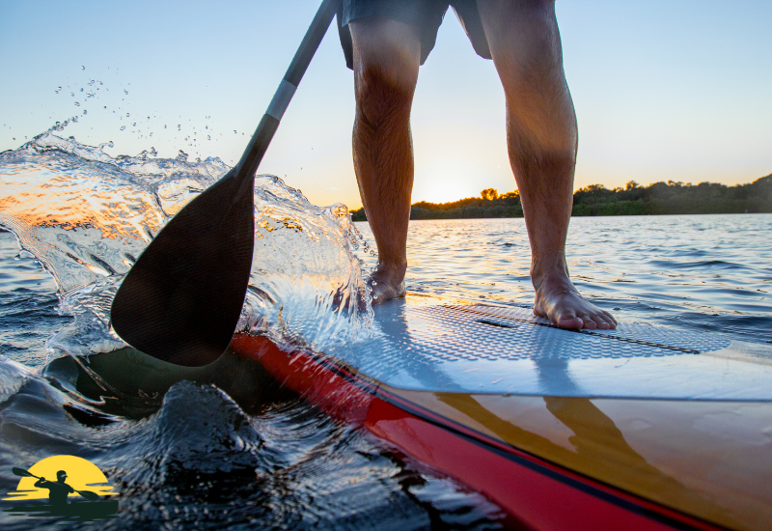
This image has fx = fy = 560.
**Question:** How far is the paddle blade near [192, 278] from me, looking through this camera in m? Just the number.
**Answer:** 1.0

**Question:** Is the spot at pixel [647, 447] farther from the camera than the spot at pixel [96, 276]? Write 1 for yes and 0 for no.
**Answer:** 0

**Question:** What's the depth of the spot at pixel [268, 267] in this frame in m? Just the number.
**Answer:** 1.3

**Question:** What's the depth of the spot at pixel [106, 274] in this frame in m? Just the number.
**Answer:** 1.3

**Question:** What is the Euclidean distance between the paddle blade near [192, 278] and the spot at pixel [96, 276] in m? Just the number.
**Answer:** 0.5

